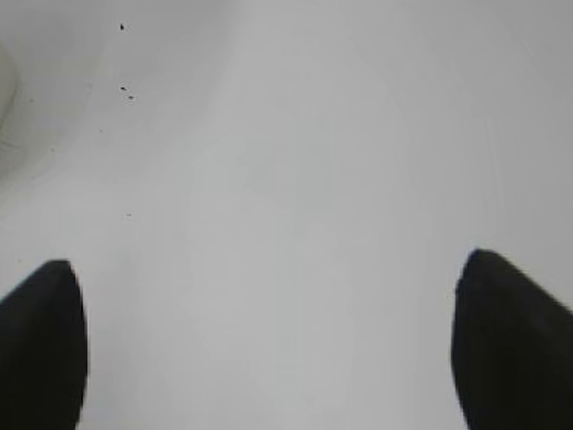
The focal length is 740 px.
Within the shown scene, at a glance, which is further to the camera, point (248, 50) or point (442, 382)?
point (248, 50)

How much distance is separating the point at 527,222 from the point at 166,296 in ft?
0.64

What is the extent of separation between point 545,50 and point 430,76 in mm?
79

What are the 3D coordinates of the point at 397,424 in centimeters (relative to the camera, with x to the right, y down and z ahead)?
(4.9, 9.3, 34.0)

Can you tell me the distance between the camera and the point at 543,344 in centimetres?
9.1

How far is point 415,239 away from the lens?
15.63 inches

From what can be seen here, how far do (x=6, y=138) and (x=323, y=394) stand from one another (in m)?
0.25

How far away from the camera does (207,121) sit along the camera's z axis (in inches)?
17.80

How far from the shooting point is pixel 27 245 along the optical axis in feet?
1.32

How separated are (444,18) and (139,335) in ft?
0.97

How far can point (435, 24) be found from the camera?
0.50 metres

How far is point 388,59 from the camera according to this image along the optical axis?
48.0 cm

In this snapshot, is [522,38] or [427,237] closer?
[427,237]

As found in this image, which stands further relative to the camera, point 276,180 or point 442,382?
point 276,180

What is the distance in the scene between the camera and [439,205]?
1.343 ft

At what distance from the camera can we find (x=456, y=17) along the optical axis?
19.83 inches

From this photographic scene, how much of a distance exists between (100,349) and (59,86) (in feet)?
0.63

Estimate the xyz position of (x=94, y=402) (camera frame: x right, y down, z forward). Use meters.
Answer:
(-0.089, 0.086, 0.350)

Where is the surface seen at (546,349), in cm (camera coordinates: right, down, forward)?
(3.1, 1.6, 9.0)

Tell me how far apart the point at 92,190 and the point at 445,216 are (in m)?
0.20

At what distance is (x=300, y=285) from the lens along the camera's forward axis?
1.255 feet
